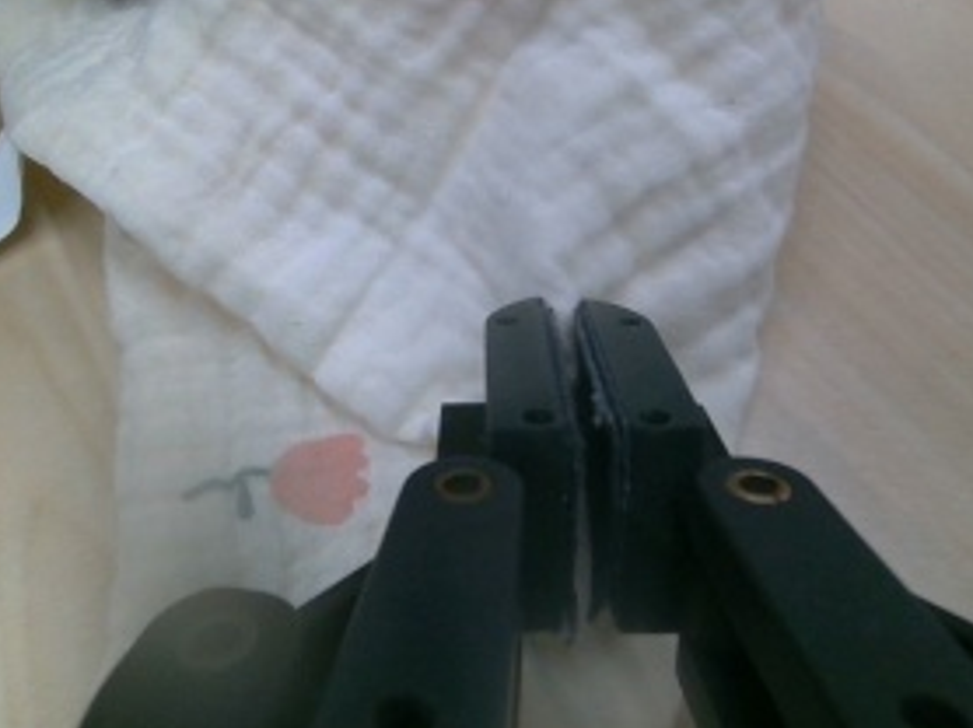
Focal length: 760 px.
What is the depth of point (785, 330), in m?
0.113
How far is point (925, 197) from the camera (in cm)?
12.9
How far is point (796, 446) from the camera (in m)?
0.111
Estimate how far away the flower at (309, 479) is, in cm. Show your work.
Real size ≈ 1.2 cm
Edge pixels: (271, 479), (365, 479)
Size in pixels = 365 − 271 = 94 px
Distance = focal length × real size / size in pixels = 760 × 1.2 / 94 = 9.7 cm
